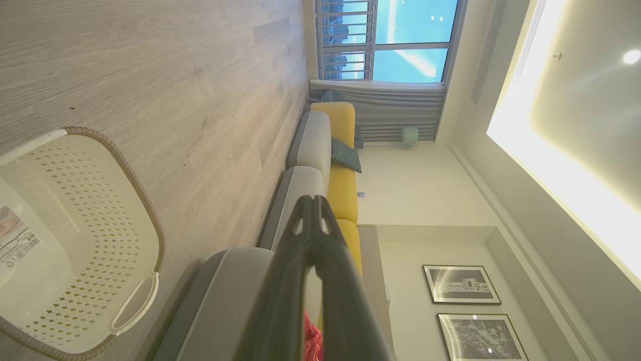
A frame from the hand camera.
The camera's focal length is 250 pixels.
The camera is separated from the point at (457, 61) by 3.70 metres.
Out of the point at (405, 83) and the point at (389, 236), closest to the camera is the point at (389, 236).
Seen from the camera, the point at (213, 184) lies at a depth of 0.97 metres.
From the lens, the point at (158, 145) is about 0.68 metres away.
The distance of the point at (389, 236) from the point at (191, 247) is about 2.55 metres.
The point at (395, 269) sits 2.75 metres from the camera.
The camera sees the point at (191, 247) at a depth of 0.83 metres.
